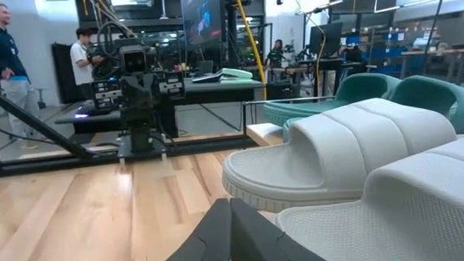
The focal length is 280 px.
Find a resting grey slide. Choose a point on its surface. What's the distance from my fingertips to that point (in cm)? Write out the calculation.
Where the fingertips would meet: at (231, 207), depth ≈ 10.9 cm
Resting grey slide: at (308, 171), depth ≈ 18.8 cm
Ahead = object depth - fingertip depth = 18.8 - 10.9 = 7.9 cm
Right of the fingertips ≈ 5.9 cm
Down from the fingertips ≈ -1.1 cm
Total distance = √(ahead² + right² + down²) = √(7.9² + 5.9² + (-1.1)²) = 9.9 cm
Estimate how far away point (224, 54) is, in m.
1.12
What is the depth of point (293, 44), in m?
5.30
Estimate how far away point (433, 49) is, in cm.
452.2
